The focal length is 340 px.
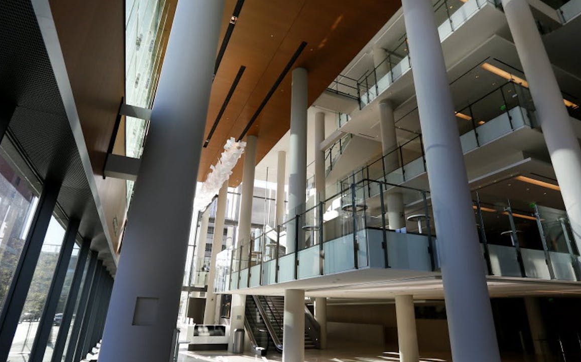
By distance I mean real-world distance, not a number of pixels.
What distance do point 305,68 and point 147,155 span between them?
9813 millimetres

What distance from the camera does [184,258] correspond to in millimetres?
2904

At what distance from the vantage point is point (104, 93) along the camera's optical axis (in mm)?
3193

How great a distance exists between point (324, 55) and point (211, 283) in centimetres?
1250

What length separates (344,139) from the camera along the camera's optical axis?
16880 mm

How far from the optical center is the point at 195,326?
15.4 metres

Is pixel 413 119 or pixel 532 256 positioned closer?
pixel 532 256

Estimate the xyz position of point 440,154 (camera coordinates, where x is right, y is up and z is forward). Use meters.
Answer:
(2.44, 0.43, 5.40)

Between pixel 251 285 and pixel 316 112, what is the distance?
36.4ft

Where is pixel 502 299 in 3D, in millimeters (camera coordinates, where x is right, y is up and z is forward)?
(10026, -5616, 15441)

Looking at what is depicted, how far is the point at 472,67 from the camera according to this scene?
11.4 m

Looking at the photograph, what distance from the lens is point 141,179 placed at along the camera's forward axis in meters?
3.03

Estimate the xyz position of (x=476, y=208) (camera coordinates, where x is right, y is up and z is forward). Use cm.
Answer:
(385, -58, 681)

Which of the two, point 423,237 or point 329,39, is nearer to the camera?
point 423,237

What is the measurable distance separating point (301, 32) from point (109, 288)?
1269 cm

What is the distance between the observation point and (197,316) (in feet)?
76.1

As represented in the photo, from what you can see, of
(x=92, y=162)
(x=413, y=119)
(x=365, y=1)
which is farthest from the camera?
(x=413, y=119)

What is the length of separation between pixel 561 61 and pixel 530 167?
5342 mm

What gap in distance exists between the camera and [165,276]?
2.78 meters

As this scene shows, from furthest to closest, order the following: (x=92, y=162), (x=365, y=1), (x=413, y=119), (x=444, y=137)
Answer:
(x=413, y=119) > (x=365, y=1) > (x=444, y=137) > (x=92, y=162)

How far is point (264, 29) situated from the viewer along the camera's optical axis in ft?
34.6

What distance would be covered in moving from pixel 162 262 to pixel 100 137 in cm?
150
